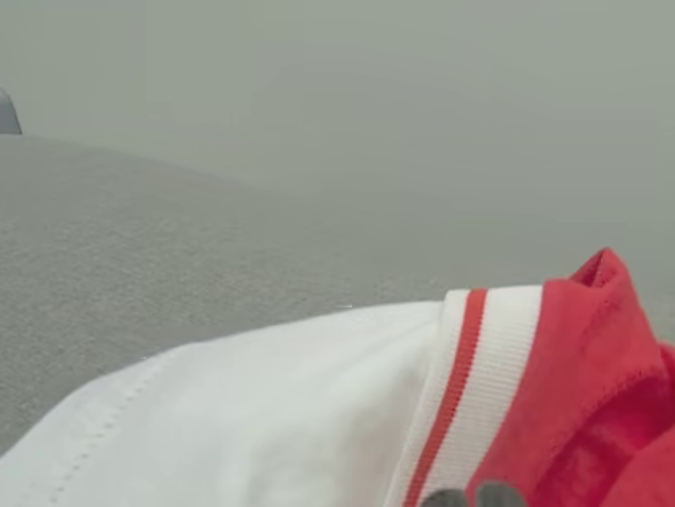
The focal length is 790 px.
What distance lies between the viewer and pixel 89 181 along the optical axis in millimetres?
531

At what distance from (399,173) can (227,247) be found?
44.3 cm

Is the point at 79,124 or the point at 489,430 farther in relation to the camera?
the point at 79,124

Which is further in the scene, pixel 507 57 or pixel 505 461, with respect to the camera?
pixel 507 57

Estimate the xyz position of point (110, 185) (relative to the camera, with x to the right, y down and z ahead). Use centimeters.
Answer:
(-13.6, -3.7, 52.5)

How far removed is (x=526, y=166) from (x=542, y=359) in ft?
2.041

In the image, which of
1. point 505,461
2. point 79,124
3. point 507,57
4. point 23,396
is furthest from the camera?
point 79,124

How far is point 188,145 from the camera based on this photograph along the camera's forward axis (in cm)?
102.2

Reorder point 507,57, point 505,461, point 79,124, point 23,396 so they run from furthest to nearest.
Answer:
point 79,124
point 507,57
point 23,396
point 505,461

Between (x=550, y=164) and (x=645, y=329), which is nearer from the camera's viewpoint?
(x=645, y=329)

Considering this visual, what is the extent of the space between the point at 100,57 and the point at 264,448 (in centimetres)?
99.6

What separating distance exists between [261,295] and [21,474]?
0.730 ft

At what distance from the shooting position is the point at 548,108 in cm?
71.6

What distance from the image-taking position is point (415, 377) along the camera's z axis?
5.71 inches

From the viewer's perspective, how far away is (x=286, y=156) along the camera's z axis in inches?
36.76

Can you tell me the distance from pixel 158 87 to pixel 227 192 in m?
0.541

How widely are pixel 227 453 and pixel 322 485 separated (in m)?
0.016

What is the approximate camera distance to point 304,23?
0.849 meters

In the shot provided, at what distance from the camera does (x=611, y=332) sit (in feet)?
0.515

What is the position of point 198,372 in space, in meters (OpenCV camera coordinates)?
(-0.026, 0.022, 0.149)

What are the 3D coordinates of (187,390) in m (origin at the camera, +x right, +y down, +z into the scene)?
(-0.027, 0.025, 0.146)

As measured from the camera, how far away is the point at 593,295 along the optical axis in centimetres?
15.9

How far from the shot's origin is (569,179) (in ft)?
2.384
